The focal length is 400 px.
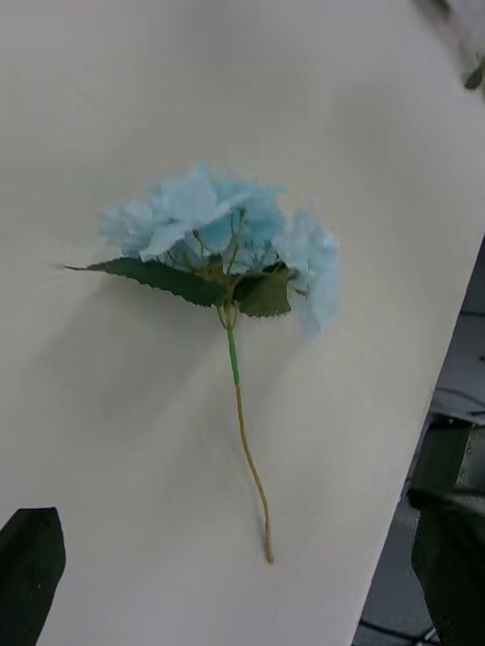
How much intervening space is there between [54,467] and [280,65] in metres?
0.42

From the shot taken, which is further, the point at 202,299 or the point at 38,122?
the point at 38,122

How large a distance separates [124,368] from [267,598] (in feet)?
0.73

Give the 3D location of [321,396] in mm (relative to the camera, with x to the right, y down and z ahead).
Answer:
(76, 68, 371)

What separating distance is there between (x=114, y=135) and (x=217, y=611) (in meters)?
0.38

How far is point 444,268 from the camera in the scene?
48.4 cm

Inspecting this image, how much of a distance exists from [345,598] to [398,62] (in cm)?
60.4

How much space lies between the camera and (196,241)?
26.0 cm

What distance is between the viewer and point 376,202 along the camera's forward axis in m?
0.44

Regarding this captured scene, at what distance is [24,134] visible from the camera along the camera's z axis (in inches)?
10.84

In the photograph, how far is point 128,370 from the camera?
29.1cm

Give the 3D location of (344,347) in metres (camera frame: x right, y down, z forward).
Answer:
(0.102, 0.024, 0.391)

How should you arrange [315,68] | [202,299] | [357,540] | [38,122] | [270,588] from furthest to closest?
1. [315,68]
2. [357,540]
3. [270,588]
4. [38,122]
5. [202,299]

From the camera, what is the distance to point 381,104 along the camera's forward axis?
0.47 metres

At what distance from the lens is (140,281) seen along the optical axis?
22.5 centimetres

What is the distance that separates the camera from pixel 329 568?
1.158ft

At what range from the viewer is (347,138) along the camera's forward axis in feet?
1.41

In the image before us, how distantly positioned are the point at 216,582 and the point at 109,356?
0.633ft

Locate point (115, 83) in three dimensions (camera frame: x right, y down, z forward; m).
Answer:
(-0.099, -0.191, 0.312)

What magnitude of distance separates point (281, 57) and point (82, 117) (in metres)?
0.22

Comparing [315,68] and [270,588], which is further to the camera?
[315,68]

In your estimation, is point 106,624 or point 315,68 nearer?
point 106,624

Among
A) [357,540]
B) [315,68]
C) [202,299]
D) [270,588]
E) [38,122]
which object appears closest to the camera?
[202,299]
